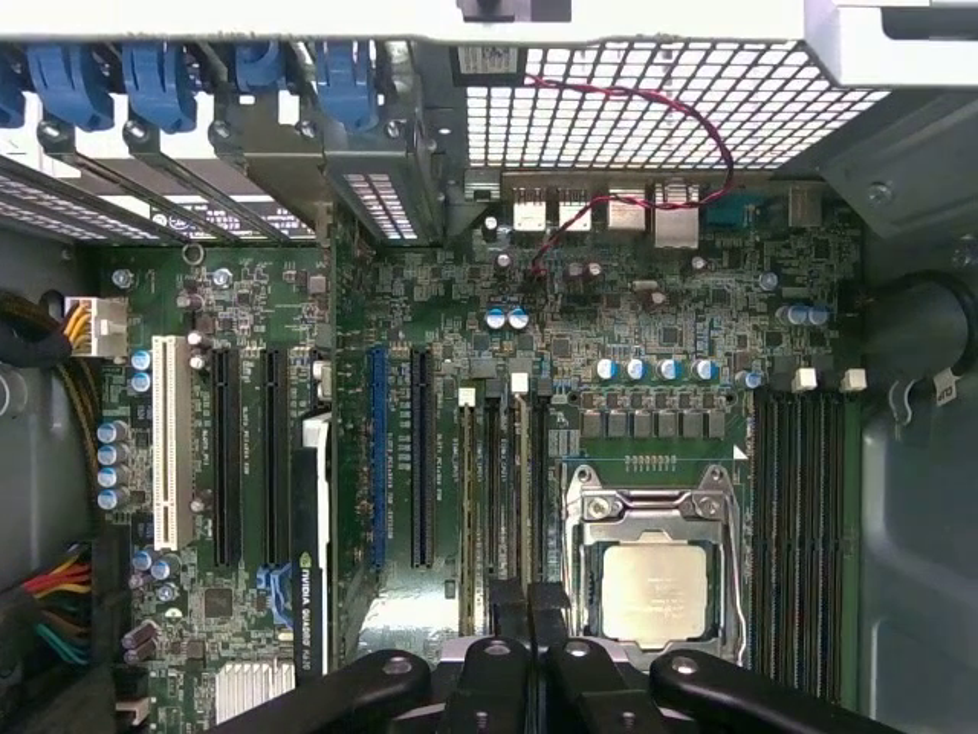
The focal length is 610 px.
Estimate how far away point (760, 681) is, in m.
0.102
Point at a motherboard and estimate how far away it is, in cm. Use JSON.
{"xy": [369, 436], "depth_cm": 22.9}
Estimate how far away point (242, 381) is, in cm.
25.2
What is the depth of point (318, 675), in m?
0.185
